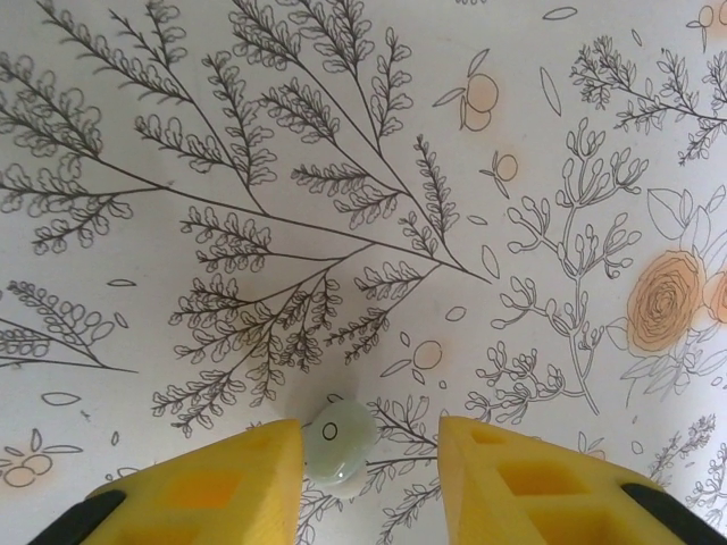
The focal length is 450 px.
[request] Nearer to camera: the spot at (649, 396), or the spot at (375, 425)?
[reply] the spot at (375, 425)
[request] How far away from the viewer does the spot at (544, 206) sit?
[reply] 12.6cm
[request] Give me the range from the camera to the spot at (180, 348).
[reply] 9.7cm
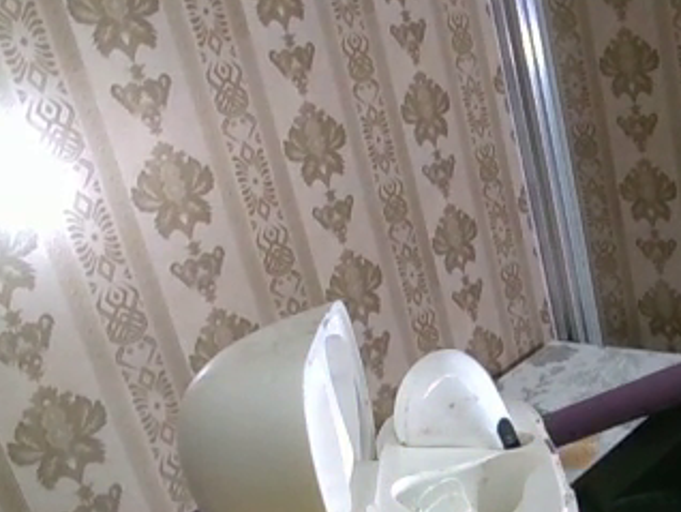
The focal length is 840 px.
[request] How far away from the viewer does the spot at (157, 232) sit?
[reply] 65.9cm
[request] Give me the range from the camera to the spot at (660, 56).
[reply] 78.8cm
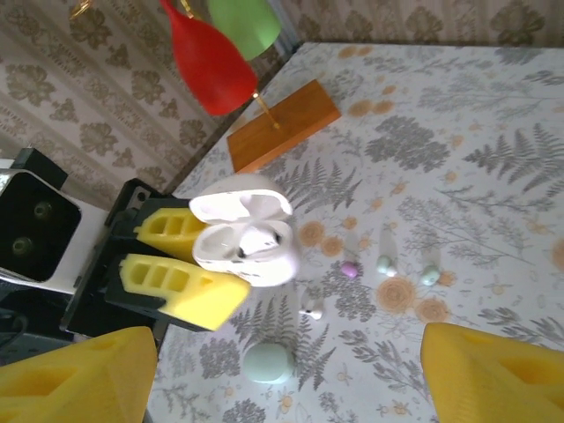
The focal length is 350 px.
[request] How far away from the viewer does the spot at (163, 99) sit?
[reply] 72.0cm
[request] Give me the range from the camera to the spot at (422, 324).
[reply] 34.8cm
